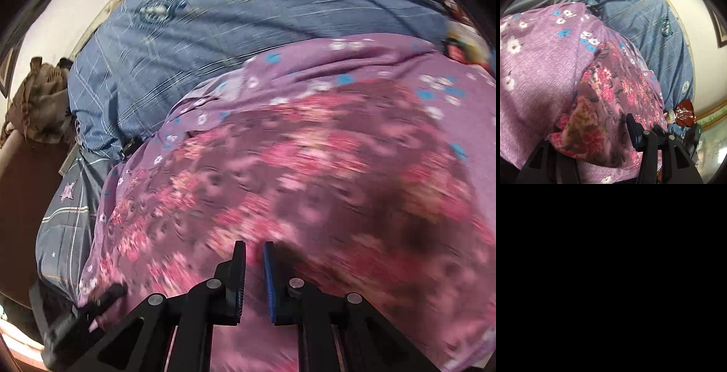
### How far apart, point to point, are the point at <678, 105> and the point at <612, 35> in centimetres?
85.2 cm

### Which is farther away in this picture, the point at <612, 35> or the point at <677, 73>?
the point at <677, 73>

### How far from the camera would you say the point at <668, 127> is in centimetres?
63.8 cm

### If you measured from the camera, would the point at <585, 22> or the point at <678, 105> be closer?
the point at <585, 22>

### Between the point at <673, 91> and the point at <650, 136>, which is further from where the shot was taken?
the point at <673, 91>

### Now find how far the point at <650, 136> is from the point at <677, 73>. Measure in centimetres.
62.8 cm

